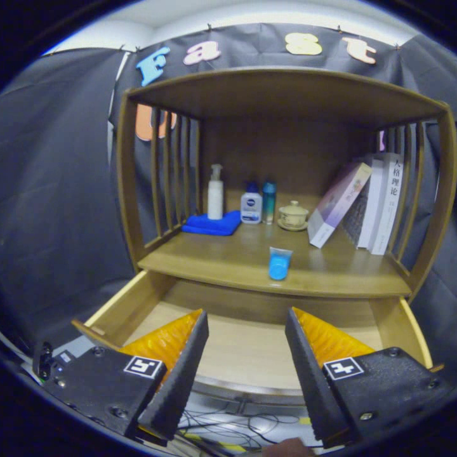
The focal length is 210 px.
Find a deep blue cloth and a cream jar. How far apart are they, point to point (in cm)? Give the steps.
Deep blue cloth: at (212, 224), depth ~ 52.7 cm
Cream jar: at (293, 216), depth ~ 53.7 cm
Gap in the image plane ~ 21.4 cm
Depth gap = 53.7 - 52.7 = 1.0 cm
Distance = sqrt(gap in the image plane**2 + depth gap**2) = sqrt(21.4**2 + 1.0**2) = 21.4 cm
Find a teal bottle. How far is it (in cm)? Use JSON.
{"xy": [270, 202], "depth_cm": 57.9}
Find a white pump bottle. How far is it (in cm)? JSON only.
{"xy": [216, 193], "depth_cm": 57.6}
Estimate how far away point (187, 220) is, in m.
0.55
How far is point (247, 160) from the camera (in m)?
0.58
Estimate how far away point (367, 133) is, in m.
0.47
